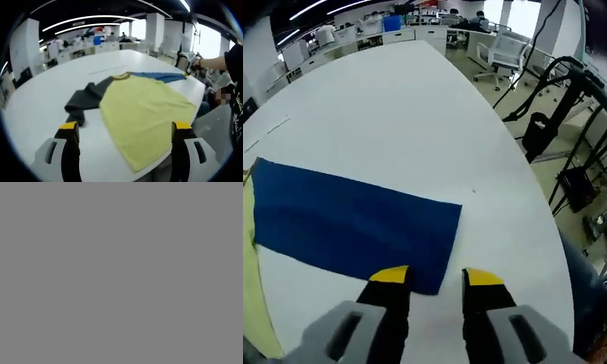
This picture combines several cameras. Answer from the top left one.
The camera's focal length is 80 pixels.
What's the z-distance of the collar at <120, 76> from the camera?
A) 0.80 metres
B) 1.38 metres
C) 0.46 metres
C
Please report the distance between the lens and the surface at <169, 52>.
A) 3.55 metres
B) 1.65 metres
A
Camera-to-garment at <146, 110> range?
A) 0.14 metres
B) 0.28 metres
B
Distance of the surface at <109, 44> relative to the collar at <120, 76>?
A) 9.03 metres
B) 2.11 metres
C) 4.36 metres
B
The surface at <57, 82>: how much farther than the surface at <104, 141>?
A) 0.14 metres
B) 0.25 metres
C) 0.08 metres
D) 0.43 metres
B
